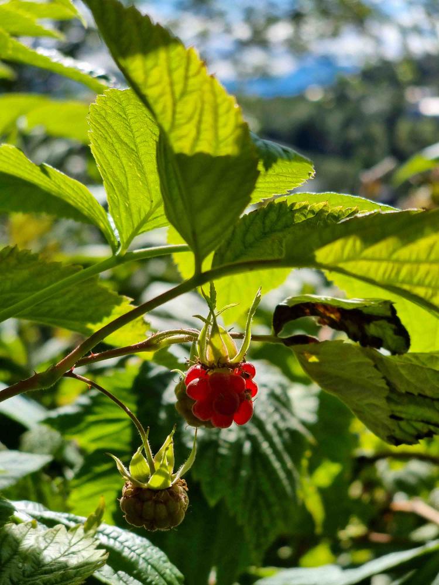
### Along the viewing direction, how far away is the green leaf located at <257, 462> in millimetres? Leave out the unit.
316

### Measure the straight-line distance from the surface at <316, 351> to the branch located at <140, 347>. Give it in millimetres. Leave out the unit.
34

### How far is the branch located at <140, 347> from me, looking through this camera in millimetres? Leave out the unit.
195

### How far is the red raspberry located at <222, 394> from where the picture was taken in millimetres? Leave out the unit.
200

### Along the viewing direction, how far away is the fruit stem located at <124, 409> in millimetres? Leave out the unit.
208

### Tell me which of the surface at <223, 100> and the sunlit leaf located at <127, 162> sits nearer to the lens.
surface at <223, 100>

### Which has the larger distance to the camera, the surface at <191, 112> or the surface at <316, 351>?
surface at <316, 351>

